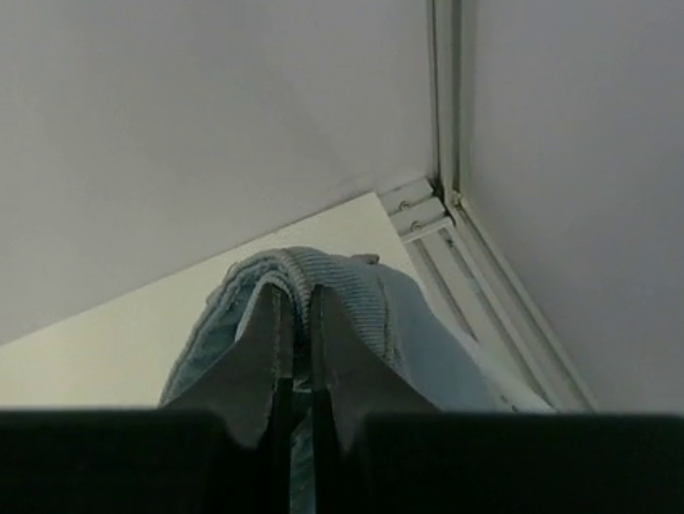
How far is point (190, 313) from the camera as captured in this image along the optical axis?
0.67 metres

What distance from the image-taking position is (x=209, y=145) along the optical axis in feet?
1.84

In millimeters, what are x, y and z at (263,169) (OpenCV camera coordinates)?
(-77, -86, 616)

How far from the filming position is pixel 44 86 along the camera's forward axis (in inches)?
17.59

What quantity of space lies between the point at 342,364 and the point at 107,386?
23.87 inches

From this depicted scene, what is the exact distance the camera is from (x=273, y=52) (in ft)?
1.65

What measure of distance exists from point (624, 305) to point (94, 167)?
434mm

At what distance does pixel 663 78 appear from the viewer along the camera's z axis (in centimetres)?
32.0

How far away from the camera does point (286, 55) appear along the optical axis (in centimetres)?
51.2

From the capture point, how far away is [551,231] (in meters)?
0.54

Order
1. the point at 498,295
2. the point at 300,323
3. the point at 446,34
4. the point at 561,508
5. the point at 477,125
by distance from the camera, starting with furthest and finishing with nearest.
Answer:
the point at 498,295, the point at 477,125, the point at 446,34, the point at 300,323, the point at 561,508

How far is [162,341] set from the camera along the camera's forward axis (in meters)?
0.66

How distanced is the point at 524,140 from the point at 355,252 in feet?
0.76

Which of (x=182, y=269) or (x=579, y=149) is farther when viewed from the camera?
(x=182, y=269)

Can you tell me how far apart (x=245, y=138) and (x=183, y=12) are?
14.9 centimetres

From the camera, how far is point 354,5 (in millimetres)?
498

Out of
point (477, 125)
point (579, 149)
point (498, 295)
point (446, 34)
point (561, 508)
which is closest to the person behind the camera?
point (561, 508)

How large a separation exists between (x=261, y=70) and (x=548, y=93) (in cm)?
22.6

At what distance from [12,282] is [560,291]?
51.7cm

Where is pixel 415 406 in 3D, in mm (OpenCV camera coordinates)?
(9, 19, 81)

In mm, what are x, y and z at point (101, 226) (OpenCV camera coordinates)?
(-229, -29, 591)

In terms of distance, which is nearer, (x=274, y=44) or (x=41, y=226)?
(x=274, y=44)

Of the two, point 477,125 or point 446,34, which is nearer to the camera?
point 446,34
